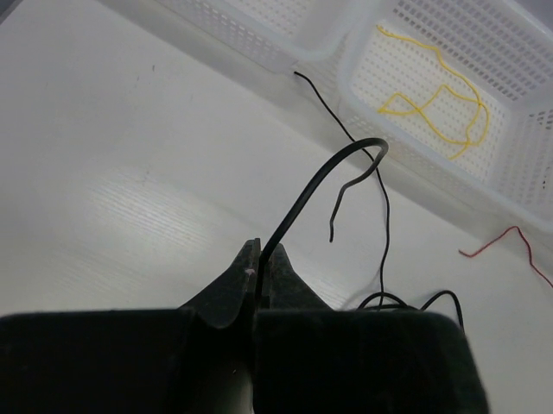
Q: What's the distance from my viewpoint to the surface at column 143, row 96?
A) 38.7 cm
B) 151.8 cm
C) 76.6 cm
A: A
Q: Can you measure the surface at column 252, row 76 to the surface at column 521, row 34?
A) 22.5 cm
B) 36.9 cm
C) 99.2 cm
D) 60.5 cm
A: B
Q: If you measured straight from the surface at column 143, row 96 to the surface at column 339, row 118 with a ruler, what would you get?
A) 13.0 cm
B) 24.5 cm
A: B
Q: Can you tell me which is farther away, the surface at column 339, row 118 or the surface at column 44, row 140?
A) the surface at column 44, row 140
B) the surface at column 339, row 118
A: B
